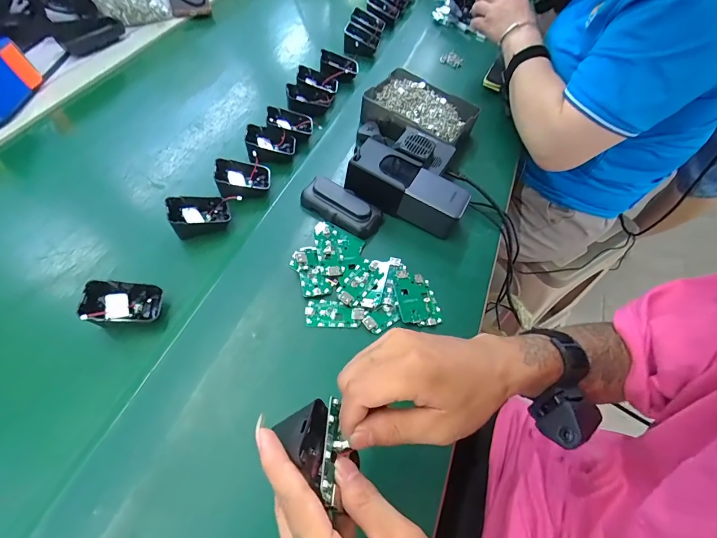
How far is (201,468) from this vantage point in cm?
31.1

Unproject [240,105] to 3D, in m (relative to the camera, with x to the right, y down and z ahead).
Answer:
(-0.198, -0.275, 0.596)

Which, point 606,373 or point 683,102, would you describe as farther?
point 683,102

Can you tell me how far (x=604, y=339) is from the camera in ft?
1.097

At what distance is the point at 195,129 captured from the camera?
0.555 m

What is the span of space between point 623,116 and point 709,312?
0.297 meters

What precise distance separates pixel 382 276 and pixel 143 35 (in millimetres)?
698

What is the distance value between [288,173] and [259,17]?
2.324 feet

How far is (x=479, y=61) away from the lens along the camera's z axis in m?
0.699

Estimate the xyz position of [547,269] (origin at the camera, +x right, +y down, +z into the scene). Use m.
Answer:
(0.414, 0.001, 0.774)

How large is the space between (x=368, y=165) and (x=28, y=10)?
790mm

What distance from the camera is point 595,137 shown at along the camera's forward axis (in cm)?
48.9

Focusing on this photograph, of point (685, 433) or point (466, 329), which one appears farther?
point (466, 329)

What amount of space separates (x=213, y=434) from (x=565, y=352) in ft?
1.036

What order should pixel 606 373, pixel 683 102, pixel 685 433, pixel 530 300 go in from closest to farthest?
pixel 685 433 < pixel 606 373 < pixel 683 102 < pixel 530 300

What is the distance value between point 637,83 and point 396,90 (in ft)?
1.059

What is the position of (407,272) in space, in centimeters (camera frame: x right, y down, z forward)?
(5.9, 0.4, 42.4)

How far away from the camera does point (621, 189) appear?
607mm

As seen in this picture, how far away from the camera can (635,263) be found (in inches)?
56.38

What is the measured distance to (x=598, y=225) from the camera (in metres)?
0.673

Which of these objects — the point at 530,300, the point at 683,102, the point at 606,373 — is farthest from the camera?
the point at 530,300

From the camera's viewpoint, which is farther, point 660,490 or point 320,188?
point 320,188

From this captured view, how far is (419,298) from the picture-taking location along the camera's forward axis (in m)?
0.413
